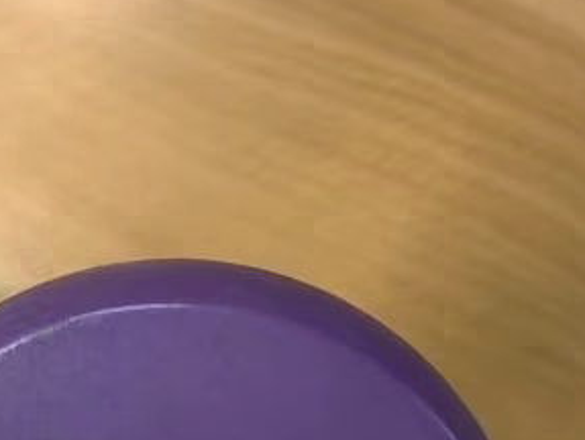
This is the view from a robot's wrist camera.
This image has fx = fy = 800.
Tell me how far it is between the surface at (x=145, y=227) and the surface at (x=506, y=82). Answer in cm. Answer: 13.0 cm
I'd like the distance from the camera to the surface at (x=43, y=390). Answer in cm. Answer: 7.1 cm
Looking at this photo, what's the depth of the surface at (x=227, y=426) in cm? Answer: 7.3 cm
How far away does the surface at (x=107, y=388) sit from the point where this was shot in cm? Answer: 7.1 cm
